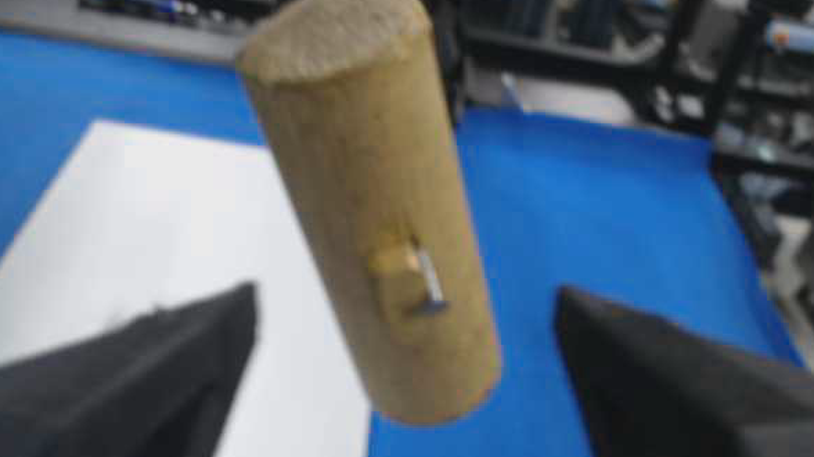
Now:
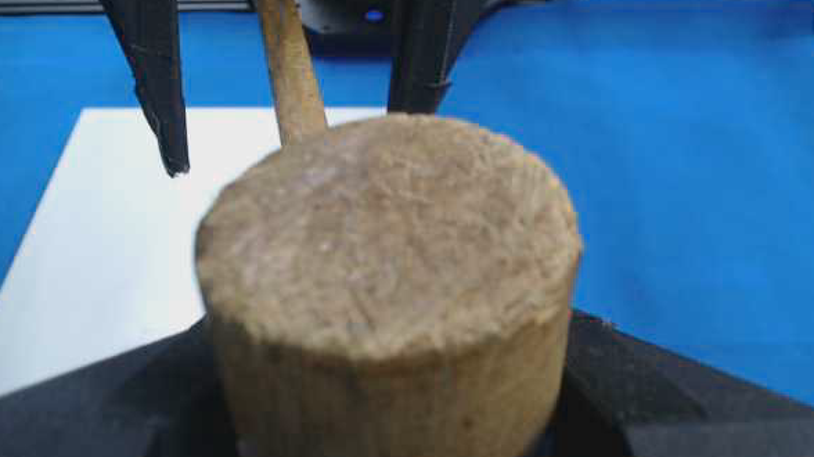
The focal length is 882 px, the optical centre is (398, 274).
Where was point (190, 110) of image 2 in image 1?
[188, 138]
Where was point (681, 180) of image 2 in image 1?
[587, 260]
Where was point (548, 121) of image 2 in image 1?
[486, 199]
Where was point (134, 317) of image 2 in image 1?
[126, 286]
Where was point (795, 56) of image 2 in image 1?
[689, 186]
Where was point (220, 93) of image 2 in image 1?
[215, 130]
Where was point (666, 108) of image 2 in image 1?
[582, 206]
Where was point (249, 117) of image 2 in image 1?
[238, 152]
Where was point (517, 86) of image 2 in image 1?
[463, 169]
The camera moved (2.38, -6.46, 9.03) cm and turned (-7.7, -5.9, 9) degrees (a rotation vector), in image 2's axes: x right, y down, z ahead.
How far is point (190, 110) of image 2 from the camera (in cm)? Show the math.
Same point in image 1: (188, 138)
Lens distortion: small
Corrected for the turn = (188, 138) rotated by (7.7, 5.9, -9) degrees = (249, 46)
Shift in y = 46 - 110 = -64 px
Pixels from centre = 46 - 274 = -228 px
Depth = (focal length * move down - pixels from centre * move ahead) / shift = (882 * (-6.46) - (-228) * 9.03) / (-64) = (-5697.72 - (-2058.84)) / (-64) = -3638.88 / (-64) = 56.9 cm
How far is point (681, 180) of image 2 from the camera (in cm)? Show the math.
Same point in image 1: (587, 260)
Lens distortion: small
Corrected for the turn = (587, 260) rotated by (7.7, 5.9, -9) degrees = (673, 101)
Shift in y = 101 - 180 = -79 px
Pixels from centre = 101 - 274 = -173 px
Depth = (focal length * move down - pixels from centre * move ahead) / shift = (882 * (-6.46) - (-173) * 9.03) / (-79) = (-5697.72 - (-1562.19)) / (-79) = -4135.53 / (-79) = 52.3 cm
